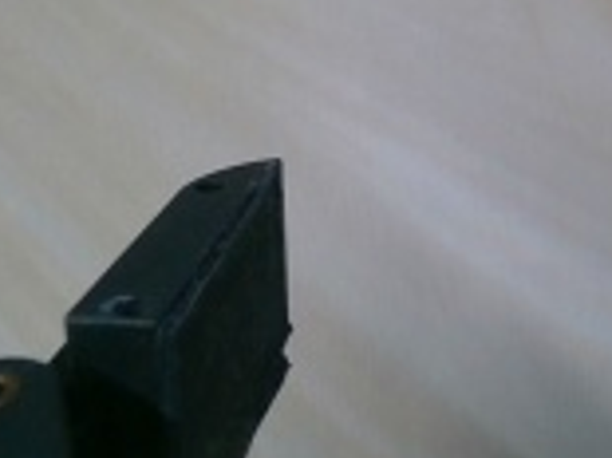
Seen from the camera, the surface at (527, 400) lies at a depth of 0.139m.
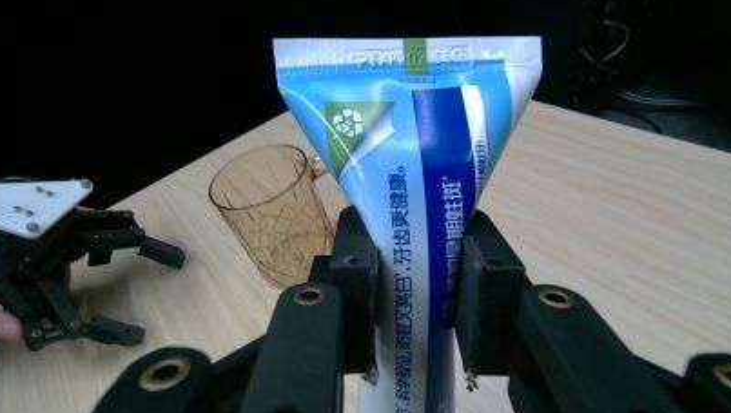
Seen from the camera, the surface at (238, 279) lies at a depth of 0.364m.
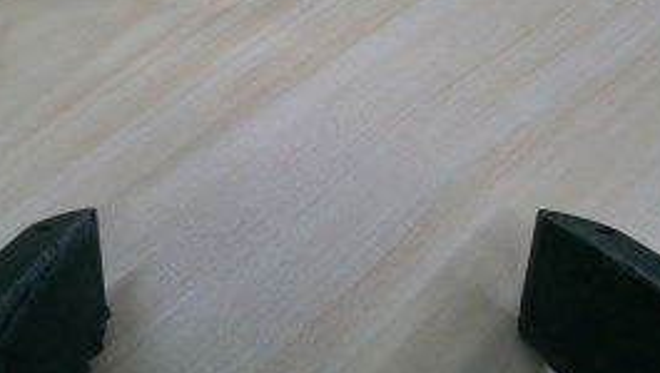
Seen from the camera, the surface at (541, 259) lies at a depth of 0.090m.
